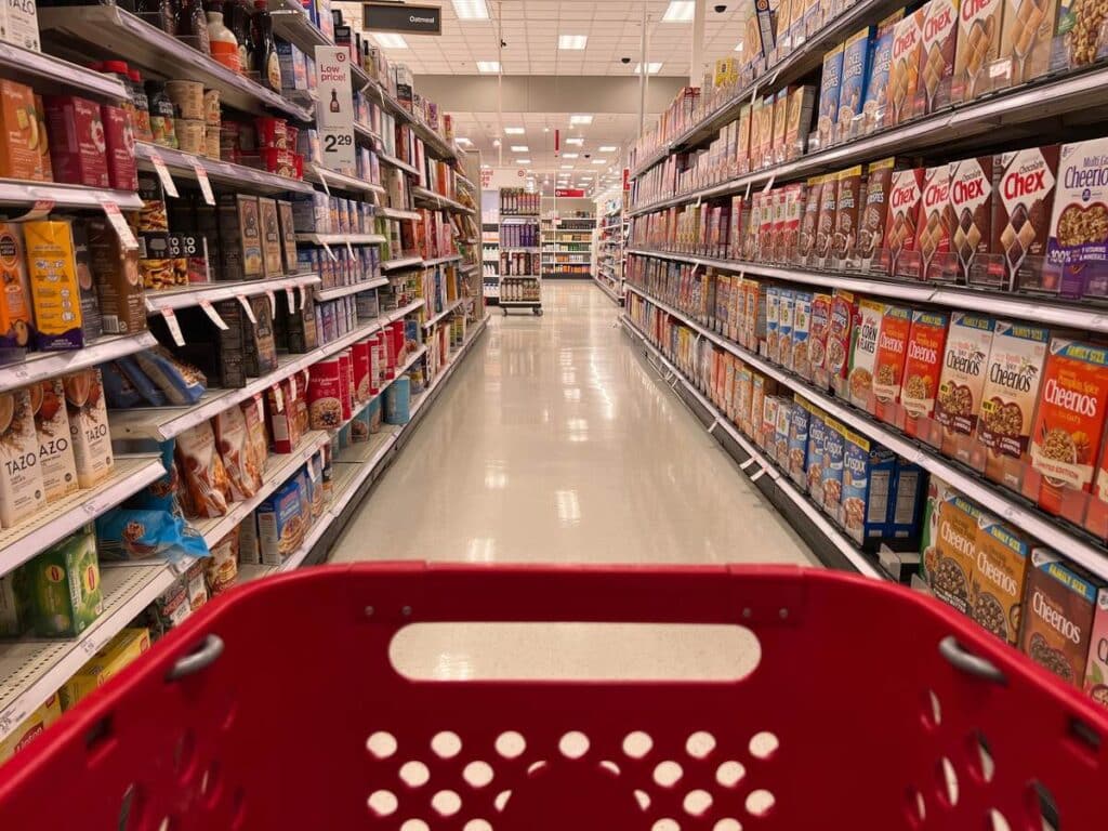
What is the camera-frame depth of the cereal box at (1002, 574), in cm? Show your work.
Opposite edges: (1004, 525), (992, 633)
Actual size parallel to the image plane ≈ 27.1 cm
Size in pixels = √((1004 - 992)² + (633 - 525)²) = 109 px
Focal length ≈ 750 px
Depth = focal length × actual size / size in pixels = 750 × 27.1 / 109 = 186.5 cm
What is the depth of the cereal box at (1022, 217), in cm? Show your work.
Opposite edges: (1030, 148), (1011, 290)
Actual size parallel to the image plane ≈ 33.6 cm
Size in pixels = √((1030 - 1011)² + (290 - 148)²) = 143 px
Depth = focal length × actual size / size in pixels = 750 × 33.6 / 143 = 176.2 cm
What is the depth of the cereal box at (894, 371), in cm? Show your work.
Opposite edges: (897, 305), (882, 421)
Actual size parallel to the image plane ≈ 37.9 cm
Size in pixels = √((897 - 882)² + (421 - 305)²) = 117 px
Depth = focal length × actual size / size in pixels = 750 × 37.9 / 117 = 242.9 cm
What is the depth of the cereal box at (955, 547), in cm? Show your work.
Opposite edges: (958, 495), (945, 603)
Actual size parallel to the image plane ≈ 30.2 cm
Size in pixels = √((958 - 945)² + (603 - 495)²) = 109 px
Depth = focal length × actual size / size in pixels = 750 × 30.2 / 109 = 207.8 cm
